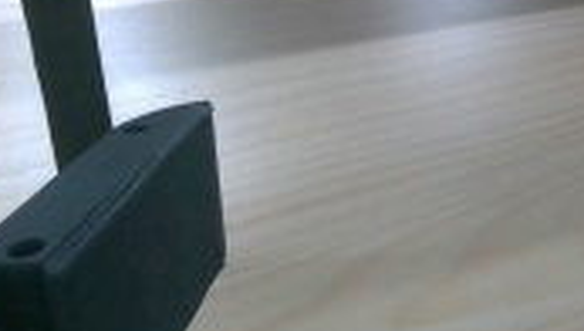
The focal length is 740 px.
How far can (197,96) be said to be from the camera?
0.739 feet

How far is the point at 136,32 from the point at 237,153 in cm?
8.9

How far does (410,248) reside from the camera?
0.535 ft

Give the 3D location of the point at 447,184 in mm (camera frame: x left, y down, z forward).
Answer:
(-38, 5, 181)

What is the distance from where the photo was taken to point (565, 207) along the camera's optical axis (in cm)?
17.0

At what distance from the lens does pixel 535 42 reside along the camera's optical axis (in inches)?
9.75

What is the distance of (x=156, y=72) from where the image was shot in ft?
0.782

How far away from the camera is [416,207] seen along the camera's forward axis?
6.85 inches

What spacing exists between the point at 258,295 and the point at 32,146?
8.8 cm

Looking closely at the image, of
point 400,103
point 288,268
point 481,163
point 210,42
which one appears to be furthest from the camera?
point 210,42

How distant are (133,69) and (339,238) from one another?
0.105 meters

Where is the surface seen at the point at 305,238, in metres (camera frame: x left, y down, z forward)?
(-0.004, 0.016, 0.168)

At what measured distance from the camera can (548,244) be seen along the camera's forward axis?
160 mm

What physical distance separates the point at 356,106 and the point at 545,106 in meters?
0.057

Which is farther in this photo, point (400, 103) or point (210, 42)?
point (210, 42)

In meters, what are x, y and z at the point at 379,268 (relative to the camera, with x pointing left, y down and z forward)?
(-0.019, 0.022, 0.159)

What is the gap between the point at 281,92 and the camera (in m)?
0.224

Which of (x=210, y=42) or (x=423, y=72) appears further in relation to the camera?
(x=210, y=42)

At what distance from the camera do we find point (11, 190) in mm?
195

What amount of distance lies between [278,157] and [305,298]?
5.2cm

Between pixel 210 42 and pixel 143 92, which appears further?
pixel 210 42

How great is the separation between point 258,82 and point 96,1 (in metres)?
0.093

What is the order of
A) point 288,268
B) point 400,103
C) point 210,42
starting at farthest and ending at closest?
1. point 210,42
2. point 400,103
3. point 288,268
